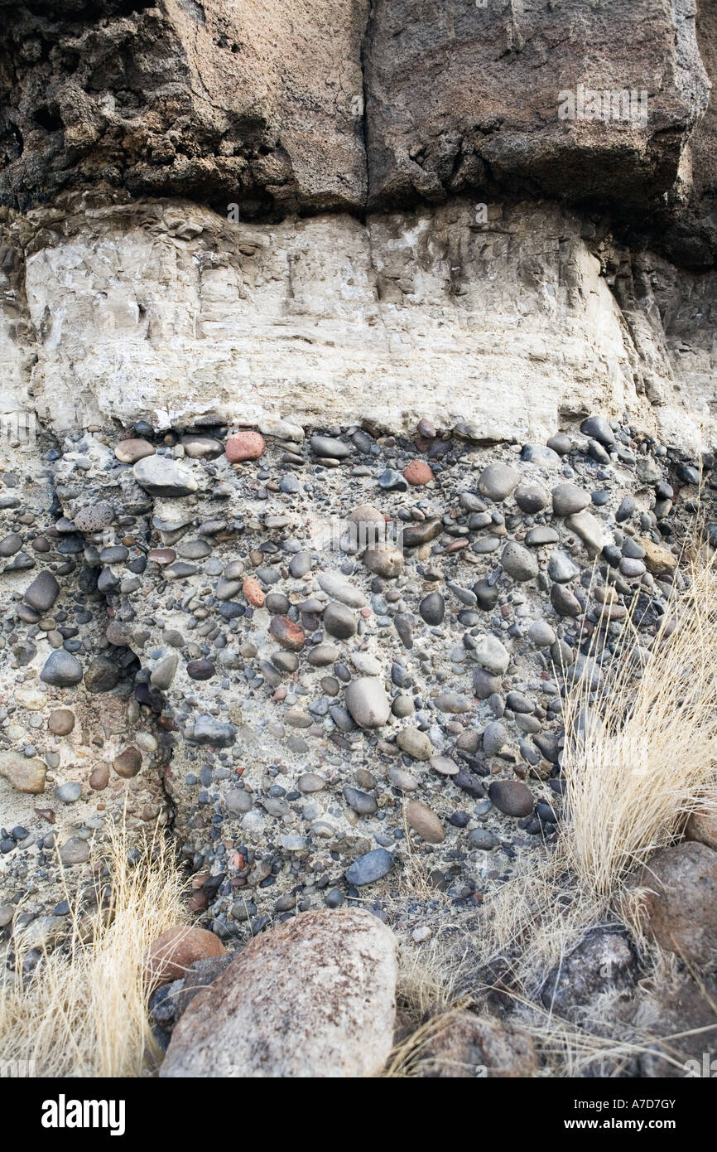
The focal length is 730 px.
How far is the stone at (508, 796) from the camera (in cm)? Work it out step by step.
Edge pixels: (489, 798), (534, 798)
Physical size ≈ 15.8 cm
Size in pixels = 534 - 489 = 45 px
Distance = focal length · physical size / size in pixels = 730 · 15.8 / 45 = 256.3 cm
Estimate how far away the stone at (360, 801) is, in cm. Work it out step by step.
Edge pixels: (342, 792), (377, 809)
Physical size ≈ 13.8 cm
Size in pixels = √((377 - 342)² + (809 - 792)²) = 39 px
Distance = focal length · physical size / size in pixels = 730 · 13.8 / 39 = 258.3 cm
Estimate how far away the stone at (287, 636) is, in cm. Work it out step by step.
Edge pixels: (270, 620), (304, 646)
Physical size ≈ 15.8 cm
Size in pixels = √((304 - 270)² + (646 - 620)²) = 43 px
Distance = focal length · physical size / size in pixels = 730 · 15.8 / 43 = 268.2 cm
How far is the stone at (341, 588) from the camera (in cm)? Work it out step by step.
Edge pixels: (319, 573), (362, 607)
Physical size ≈ 21.2 cm
Size in pixels = √((362 - 319)² + (607 - 573)²) = 55 px
Distance = focal length · physical size / size in pixels = 730 · 21.2 / 55 = 281.4 cm
